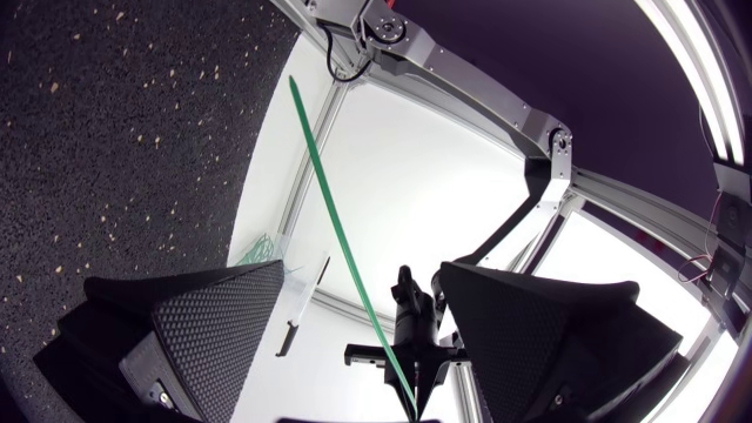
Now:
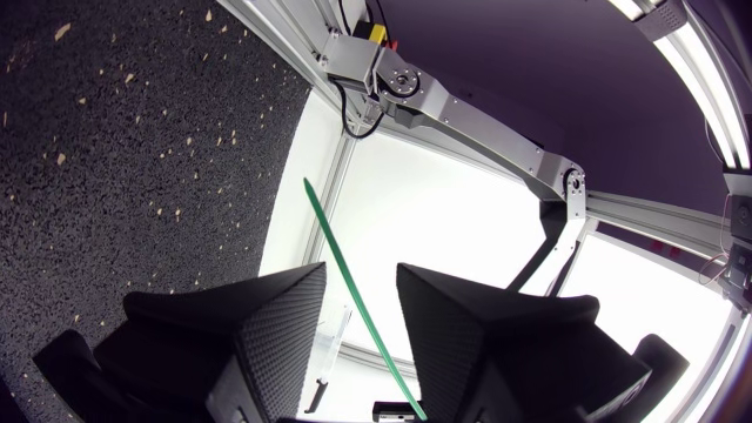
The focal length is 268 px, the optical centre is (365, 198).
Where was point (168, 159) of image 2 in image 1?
[151, 88]
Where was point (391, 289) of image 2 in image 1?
[371, 240]
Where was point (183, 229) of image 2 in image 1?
[162, 157]
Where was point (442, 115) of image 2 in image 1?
[427, 63]
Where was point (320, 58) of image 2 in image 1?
[308, 3]
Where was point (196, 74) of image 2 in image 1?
[183, 12]
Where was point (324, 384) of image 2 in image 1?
[295, 327]
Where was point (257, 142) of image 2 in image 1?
[241, 79]
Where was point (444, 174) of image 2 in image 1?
[433, 130]
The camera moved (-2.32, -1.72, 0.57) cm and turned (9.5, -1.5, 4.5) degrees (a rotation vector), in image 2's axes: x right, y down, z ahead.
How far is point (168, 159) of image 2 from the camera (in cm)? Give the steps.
In image 1: (151, 88)
Lens distortion: too large to triangulate
Depth by eye ≈ 14.8 cm
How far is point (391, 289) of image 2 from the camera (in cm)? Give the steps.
In image 1: (371, 240)
Lens distortion: small
Corrected for the turn = (371, 240) rotated by (-9.5, 1.5, -4.5) degrees = (384, 286)
Disparity in x = 384 - 391 = -7 px, too small to triangulate
Depth by eye ≈ 78.4 cm
